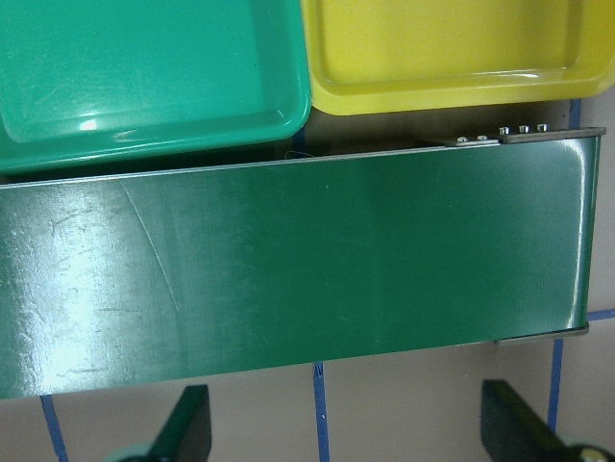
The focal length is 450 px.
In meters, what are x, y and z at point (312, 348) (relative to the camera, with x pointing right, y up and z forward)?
(0.002, -0.087, 0.331)

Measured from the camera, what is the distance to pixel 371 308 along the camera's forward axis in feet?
1.076

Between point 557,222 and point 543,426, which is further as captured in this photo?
point 557,222

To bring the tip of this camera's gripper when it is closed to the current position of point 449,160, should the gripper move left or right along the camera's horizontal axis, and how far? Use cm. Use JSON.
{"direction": "right", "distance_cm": 8.4}

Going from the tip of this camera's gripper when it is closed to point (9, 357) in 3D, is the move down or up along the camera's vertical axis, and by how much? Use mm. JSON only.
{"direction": "down", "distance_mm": 30}

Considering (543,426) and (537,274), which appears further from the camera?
(537,274)

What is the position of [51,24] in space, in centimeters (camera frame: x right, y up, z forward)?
(-18.5, 14.8, 31.8)

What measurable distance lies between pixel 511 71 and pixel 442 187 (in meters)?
0.130

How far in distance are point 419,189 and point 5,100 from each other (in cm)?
30.9

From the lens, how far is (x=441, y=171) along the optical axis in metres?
0.308

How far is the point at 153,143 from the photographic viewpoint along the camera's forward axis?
1.063ft

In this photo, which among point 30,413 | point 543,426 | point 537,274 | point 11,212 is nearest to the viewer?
point 543,426

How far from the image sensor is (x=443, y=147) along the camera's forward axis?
307 millimetres

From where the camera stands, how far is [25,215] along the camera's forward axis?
28.7 centimetres

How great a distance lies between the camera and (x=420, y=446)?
451mm

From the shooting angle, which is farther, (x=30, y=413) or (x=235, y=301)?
(x=30, y=413)

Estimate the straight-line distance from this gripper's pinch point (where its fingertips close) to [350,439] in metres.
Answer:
0.317

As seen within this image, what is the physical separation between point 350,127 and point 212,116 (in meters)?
0.109

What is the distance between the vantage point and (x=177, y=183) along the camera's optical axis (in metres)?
0.292

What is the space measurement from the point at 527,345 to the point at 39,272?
1.381 ft

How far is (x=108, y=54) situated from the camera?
32.6 centimetres

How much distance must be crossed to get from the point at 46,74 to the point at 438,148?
11.33 inches

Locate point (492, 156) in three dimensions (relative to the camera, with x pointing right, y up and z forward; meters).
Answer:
(0.126, 0.052, 0.309)

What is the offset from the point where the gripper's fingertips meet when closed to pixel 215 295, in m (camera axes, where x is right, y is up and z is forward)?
(-0.078, 0.013, 0.154)

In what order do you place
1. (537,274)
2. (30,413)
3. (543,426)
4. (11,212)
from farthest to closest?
1. (30,413)
2. (537,274)
3. (11,212)
4. (543,426)

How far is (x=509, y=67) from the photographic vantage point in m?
0.359

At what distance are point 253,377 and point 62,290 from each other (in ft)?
0.606
